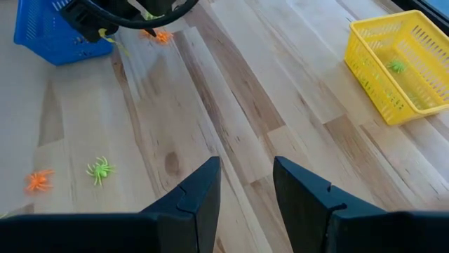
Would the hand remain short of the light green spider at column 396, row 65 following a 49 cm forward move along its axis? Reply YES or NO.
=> NO
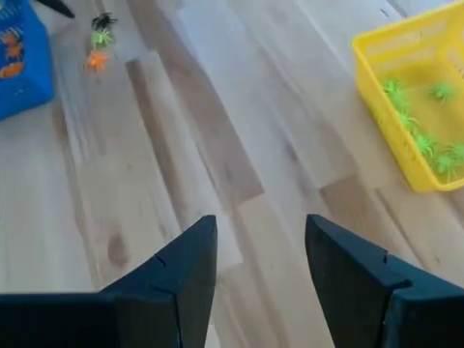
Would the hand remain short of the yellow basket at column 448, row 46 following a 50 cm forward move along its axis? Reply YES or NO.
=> NO
